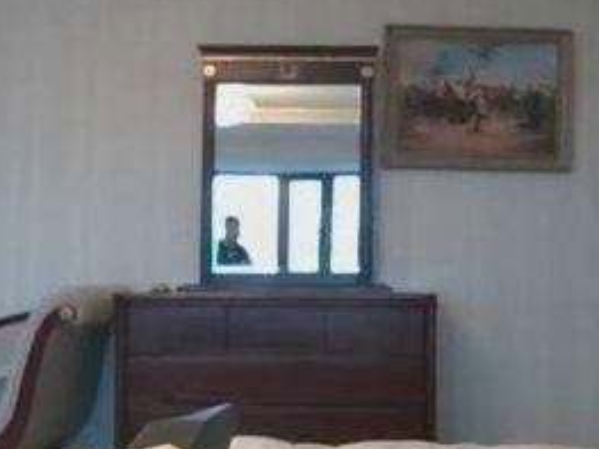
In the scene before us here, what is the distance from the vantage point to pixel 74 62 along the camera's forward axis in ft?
12.714

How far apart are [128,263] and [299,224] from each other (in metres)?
0.725

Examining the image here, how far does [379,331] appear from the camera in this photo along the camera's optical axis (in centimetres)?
325.7

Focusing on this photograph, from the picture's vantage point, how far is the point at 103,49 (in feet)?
12.698

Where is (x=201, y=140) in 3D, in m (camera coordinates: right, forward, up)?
(-0.399, 3.785, 0.351)

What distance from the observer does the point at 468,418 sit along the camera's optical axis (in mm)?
3687

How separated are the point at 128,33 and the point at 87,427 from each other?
1.625 meters

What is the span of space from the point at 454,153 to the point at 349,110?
1.564 feet

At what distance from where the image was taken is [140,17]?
386.6 centimetres

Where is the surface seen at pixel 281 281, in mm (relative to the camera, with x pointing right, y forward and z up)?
(-69, 3740, -233)

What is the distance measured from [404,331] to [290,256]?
0.697m

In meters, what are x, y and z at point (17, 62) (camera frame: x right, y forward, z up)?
(-1.175, 3.891, 0.680)

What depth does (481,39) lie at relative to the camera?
3.767 metres

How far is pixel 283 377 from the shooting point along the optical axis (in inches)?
128.67

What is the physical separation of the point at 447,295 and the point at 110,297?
1.357m

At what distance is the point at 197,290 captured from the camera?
3611 mm

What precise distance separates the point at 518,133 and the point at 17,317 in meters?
2.201

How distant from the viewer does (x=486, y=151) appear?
3.742 meters
